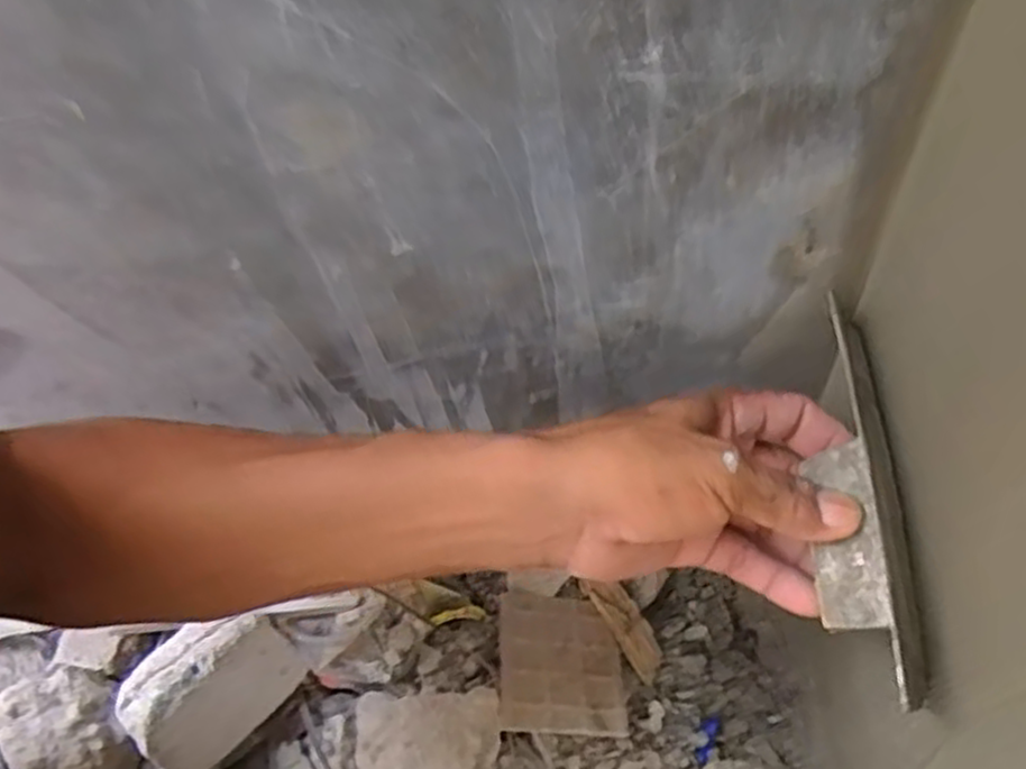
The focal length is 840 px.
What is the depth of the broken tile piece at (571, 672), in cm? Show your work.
Edges: (562, 597), (562, 734)
Physical size ≈ 9.2 cm
Size in pixels = 734 - 597 = 137 px
Depth = focal length * physical size / size in pixels = 840 * 9.2 / 137 = 56.4 cm
